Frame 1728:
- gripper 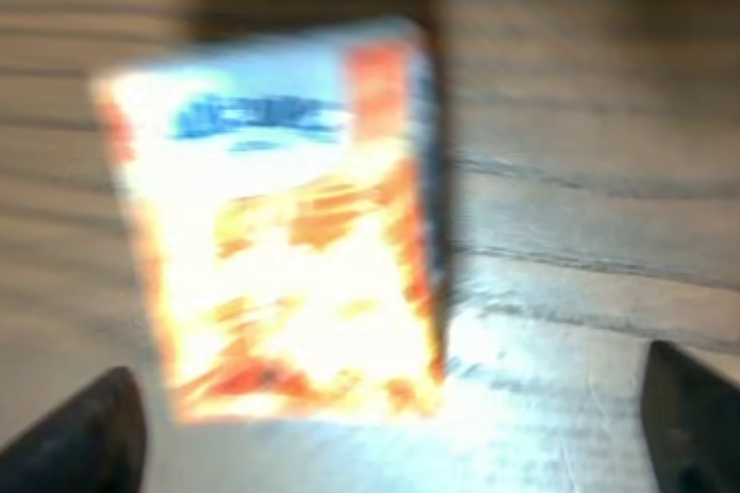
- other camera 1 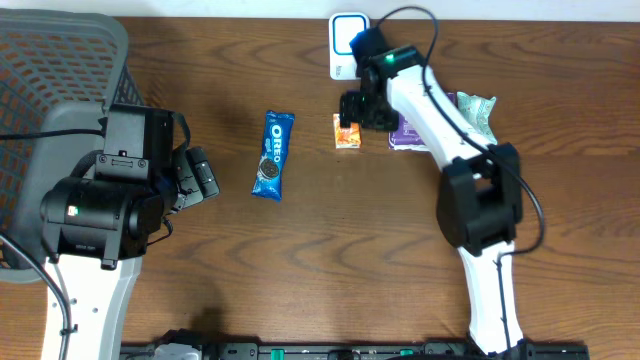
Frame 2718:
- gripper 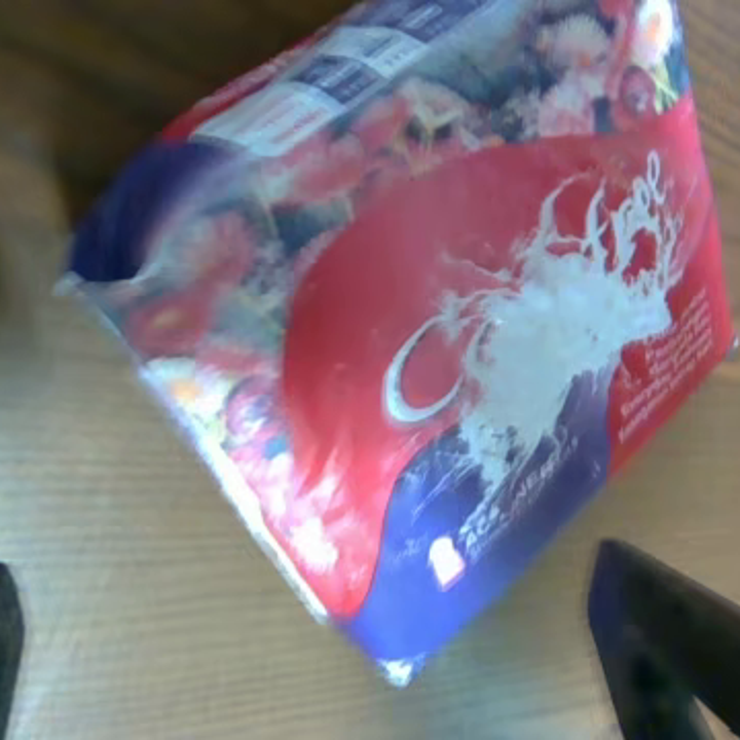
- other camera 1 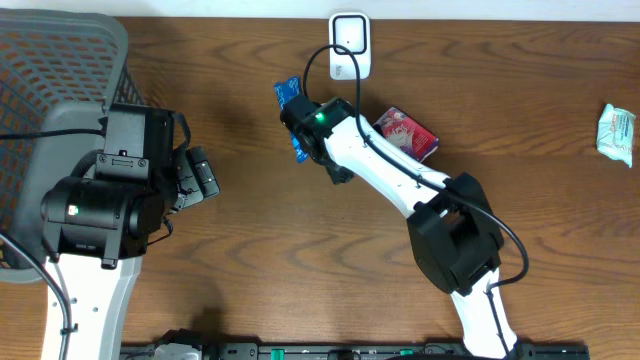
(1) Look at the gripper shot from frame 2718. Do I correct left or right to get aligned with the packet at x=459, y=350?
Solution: Going by the photo, right.
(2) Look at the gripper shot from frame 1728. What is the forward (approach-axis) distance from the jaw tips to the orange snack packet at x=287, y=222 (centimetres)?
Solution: Roughly 2.7 cm ahead of the tips.
